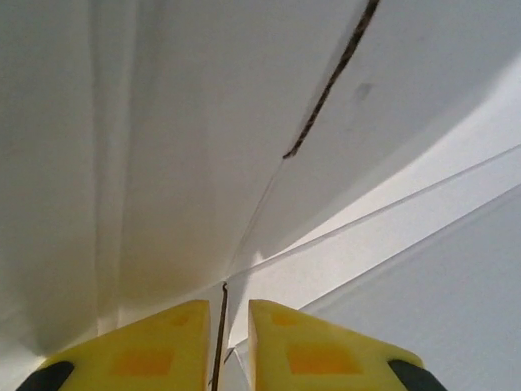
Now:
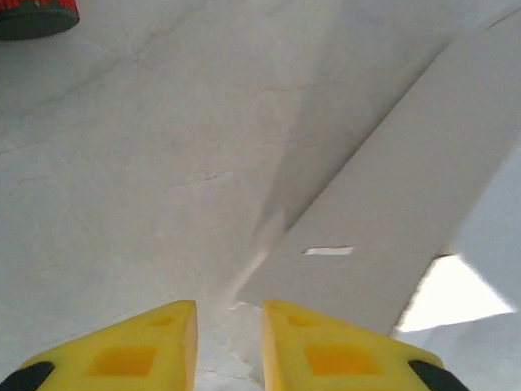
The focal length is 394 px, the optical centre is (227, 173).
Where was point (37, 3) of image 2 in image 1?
out of view
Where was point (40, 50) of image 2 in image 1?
out of view
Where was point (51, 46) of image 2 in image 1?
out of view
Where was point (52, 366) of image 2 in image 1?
on the gripper
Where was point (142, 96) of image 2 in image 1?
out of view
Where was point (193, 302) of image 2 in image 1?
on the gripper
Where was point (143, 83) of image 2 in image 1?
out of view
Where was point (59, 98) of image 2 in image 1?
out of view
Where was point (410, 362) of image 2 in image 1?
on the gripper
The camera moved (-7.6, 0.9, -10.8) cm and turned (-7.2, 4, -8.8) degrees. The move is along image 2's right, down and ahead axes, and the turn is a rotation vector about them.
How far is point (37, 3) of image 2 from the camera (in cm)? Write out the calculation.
Same point in image 1: out of view, so can't triangulate
Depth by eye: about 14.1 cm
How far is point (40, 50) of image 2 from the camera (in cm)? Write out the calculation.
Same point in image 1: out of view, so can't triangulate
Depth by eye: about 17.5 cm
